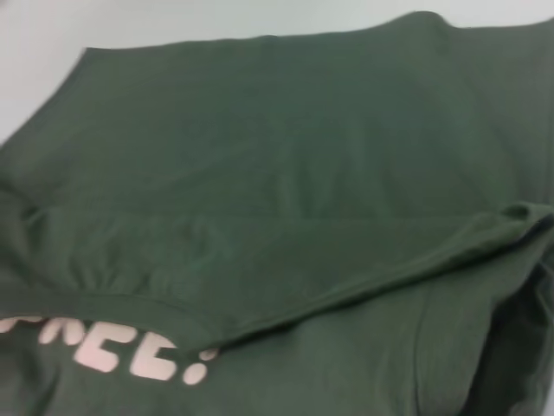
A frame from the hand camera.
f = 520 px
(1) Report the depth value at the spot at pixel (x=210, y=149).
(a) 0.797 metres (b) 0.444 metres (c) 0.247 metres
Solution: (b)
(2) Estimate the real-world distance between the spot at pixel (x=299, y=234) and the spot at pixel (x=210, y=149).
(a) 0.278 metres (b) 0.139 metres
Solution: (b)
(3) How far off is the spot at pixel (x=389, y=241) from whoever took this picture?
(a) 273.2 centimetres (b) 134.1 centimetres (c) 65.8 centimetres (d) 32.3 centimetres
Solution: (d)
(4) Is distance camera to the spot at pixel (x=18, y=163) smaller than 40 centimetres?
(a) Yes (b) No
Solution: (b)
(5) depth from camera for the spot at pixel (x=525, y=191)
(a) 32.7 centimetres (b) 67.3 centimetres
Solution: (a)
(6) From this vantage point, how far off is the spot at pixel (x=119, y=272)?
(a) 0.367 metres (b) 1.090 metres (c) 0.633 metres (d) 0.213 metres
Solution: (a)
